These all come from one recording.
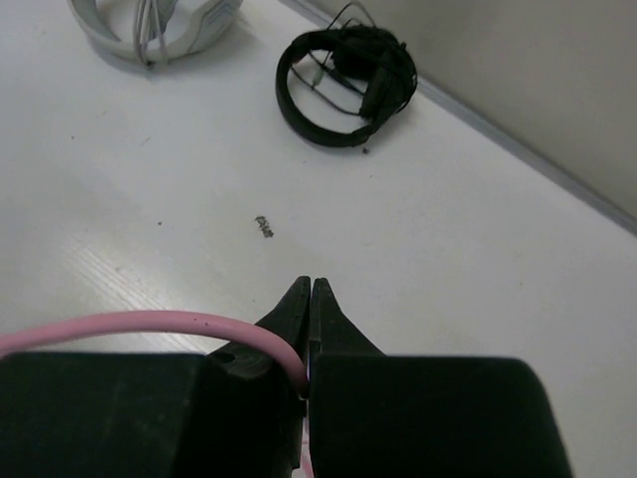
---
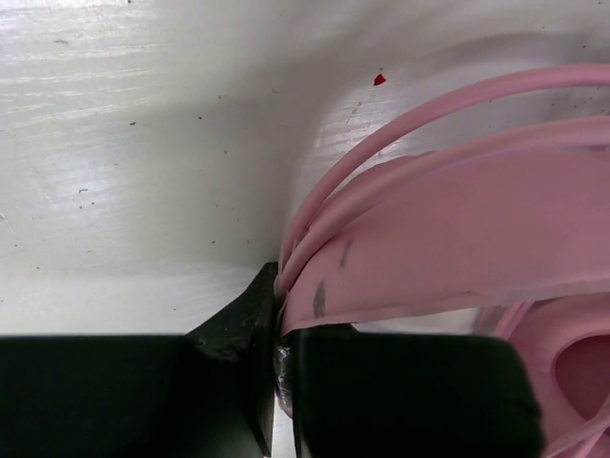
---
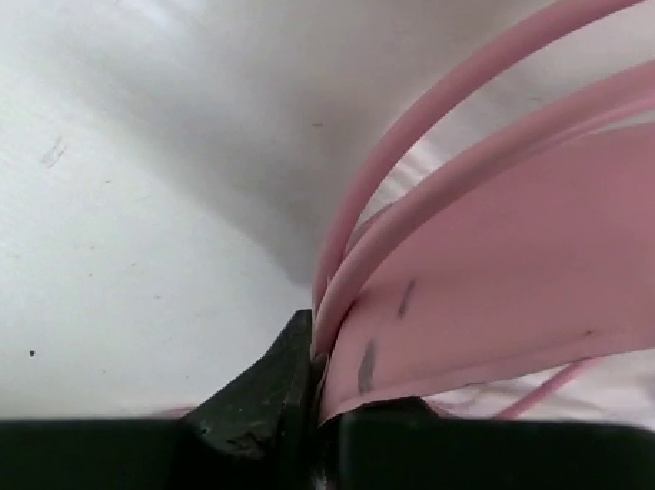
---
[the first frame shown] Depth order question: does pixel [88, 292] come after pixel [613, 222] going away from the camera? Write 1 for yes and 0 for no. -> 0
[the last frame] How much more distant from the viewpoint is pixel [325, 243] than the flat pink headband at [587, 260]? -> roughly 0.064 metres
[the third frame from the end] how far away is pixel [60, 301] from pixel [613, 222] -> roughly 0.663 metres
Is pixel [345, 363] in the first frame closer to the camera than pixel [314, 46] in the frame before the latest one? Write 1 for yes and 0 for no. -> 1
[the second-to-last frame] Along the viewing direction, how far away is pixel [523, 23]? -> roughly 0.115 metres
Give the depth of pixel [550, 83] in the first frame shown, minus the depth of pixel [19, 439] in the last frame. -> 0.452 metres
